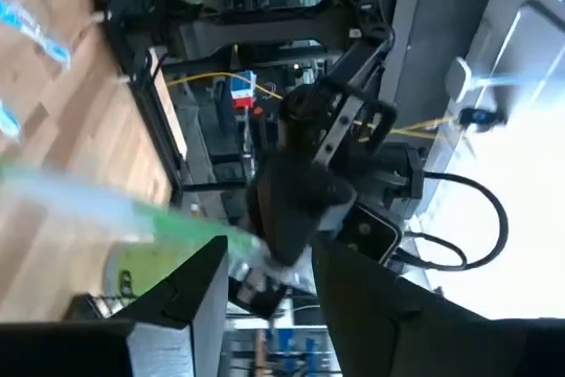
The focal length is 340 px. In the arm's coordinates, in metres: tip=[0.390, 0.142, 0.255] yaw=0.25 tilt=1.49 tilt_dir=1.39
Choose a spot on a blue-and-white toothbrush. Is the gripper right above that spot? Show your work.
Blue-and-white toothbrush: pixel (0, 114)
Where the gripper would land: left of the image
Offset right in the image ≈ 0.041 m
Offset up in the image ≈ 0.209 m
Image right, in the arm's axes = (cos(yaw), sin(yaw)) = (cos(0.25), sin(0.25)) = (0.969, 0.247)
Image up, in the arm's axes = (-sin(yaw), cos(yaw)) = (-0.247, 0.969)
Move = offset right × image right + offset up × image up = 0.041 × (0.969, 0.247) + 0.209 × (-0.247, 0.969) = (-0.012, 0.213) m
New position = tip + move = (0.390, 0.142) + (-0.012, 0.213) = (0.378, 0.355) m
Distance to move = √((-0.012)² + 0.213²) = 0.213 m
Lined up (within 0.02 m)? 0.213 ≥ 0.02, so no
